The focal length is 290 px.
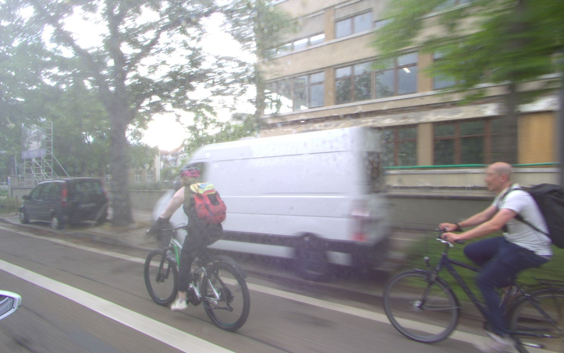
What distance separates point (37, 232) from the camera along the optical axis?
9.63 meters

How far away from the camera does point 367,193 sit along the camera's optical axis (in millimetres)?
4601

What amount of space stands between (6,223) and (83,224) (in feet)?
11.1

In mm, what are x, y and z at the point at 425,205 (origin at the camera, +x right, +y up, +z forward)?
(4096, -810, 8373)

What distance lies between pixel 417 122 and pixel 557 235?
15.9 m

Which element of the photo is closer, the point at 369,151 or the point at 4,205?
the point at 369,151

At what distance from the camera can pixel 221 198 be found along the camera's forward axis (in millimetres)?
3014

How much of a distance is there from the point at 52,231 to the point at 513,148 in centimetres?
1284

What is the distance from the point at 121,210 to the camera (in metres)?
9.18

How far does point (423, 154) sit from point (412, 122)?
1905mm

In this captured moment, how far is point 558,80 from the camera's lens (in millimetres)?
4104

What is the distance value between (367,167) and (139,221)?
325 inches

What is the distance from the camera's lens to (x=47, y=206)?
35.6ft

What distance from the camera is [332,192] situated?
15.3 feet

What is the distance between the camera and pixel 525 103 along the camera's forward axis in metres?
4.14

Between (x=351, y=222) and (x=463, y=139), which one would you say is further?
(x=463, y=139)

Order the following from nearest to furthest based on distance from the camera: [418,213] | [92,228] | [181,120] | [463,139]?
[418,213] < [181,120] < [92,228] < [463,139]

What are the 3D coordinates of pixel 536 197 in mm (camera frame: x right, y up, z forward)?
(2035, -162, 2348)

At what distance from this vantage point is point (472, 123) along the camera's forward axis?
52.9 feet

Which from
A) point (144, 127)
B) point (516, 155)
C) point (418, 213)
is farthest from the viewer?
point (144, 127)

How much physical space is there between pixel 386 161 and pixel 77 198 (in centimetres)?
1052

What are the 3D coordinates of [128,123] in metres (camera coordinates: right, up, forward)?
(-4.88, 1.62, 9.39)

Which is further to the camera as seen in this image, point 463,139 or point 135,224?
point 463,139
